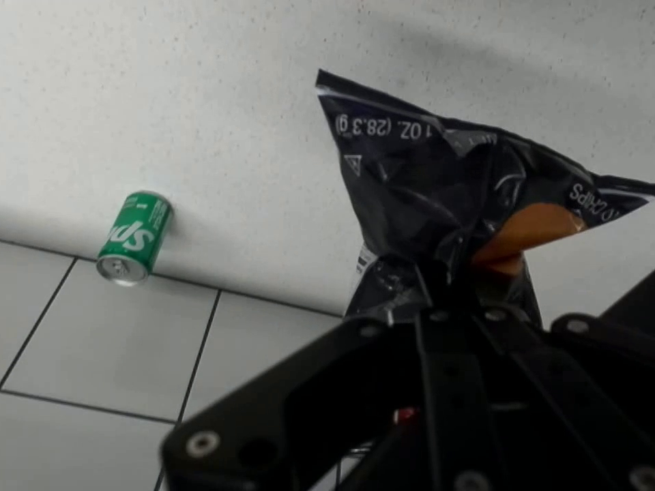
[request] How far is the pack at 412,177 from me, looking through this camera?
[reply] ~14.6 cm
[request] How far is the surface at 196,376 from me, looking through this camera?
[reply] ~65.1 cm
[request] How far is the surface at 52,67 from me, looking through this camera?
[reply] ~49.5 cm
[request] How far is the surface at 174,404 from me, looking through this camera?
[reply] ~62.2 cm
[request] How far is the surface at 205,217 from me, looking through this camera?
[reply] ~63.0 cm
[request] How far is the surface at 4,441 from me, looking through this camera?
[reply] ~55.4 cm
[request] the depth at the surface at 139,43?
[reply] ~46.5 cm
